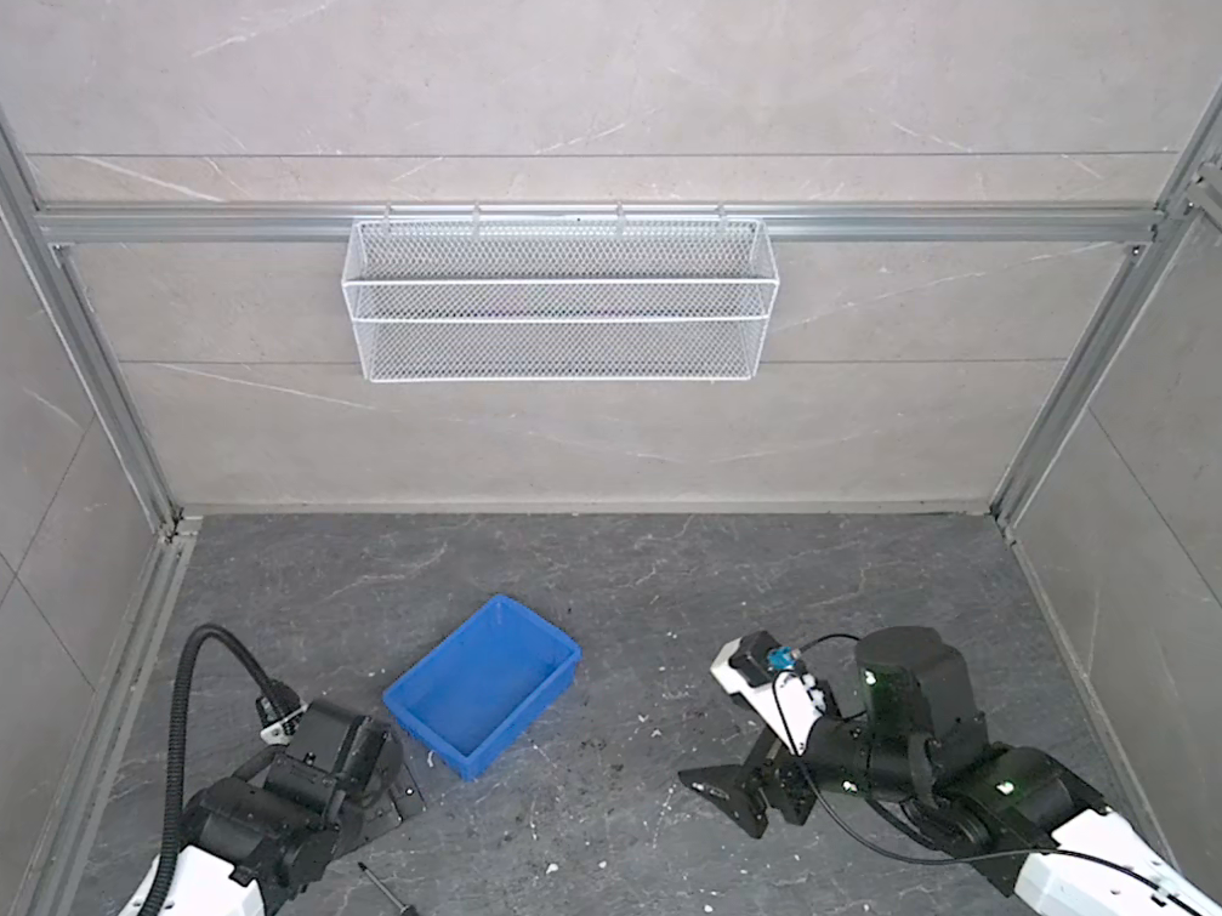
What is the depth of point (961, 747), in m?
0.587
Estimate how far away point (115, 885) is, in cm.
89.8
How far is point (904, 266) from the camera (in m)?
0.996
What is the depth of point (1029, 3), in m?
0.801
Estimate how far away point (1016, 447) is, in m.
1.195
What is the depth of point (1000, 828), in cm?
53.3
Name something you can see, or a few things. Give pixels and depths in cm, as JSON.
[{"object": "white wire mesh basket", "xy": [419, 314], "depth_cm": 95.9}]
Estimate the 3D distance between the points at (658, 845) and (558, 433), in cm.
54.7
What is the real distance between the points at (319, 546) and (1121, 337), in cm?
101.9
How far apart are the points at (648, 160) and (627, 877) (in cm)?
73.2
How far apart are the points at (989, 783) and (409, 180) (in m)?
0.775
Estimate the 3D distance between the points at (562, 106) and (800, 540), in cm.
62.7
